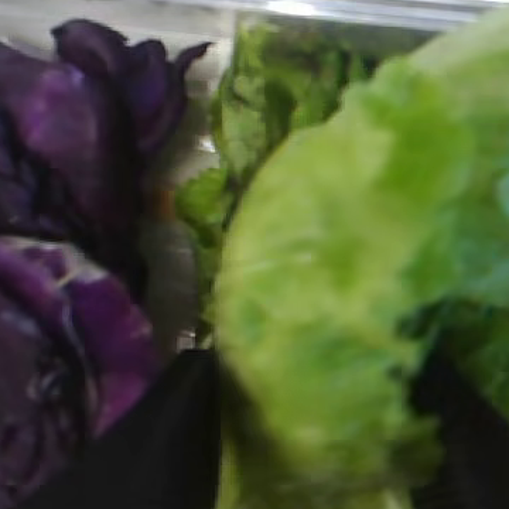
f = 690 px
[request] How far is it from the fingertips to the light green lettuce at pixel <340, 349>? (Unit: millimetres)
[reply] approximately 38 millimetres
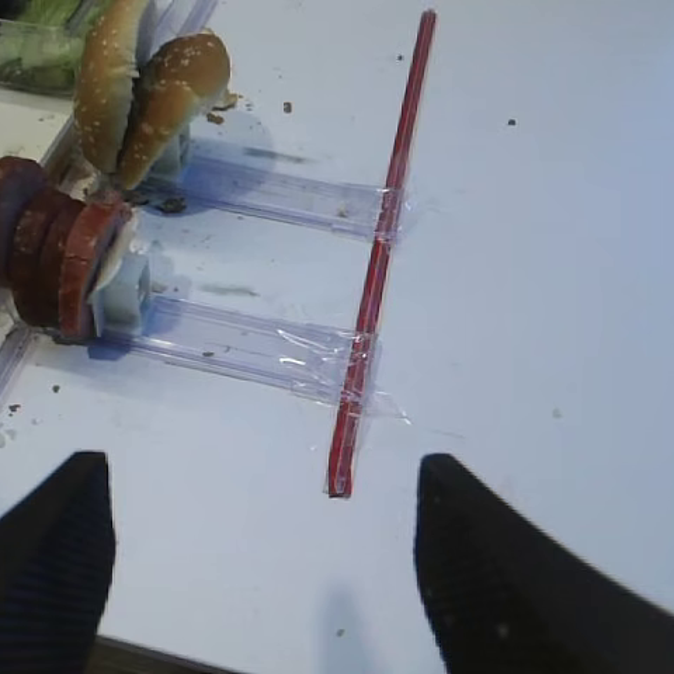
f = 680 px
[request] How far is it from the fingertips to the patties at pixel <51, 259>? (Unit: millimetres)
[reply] approximately 212 millimetres
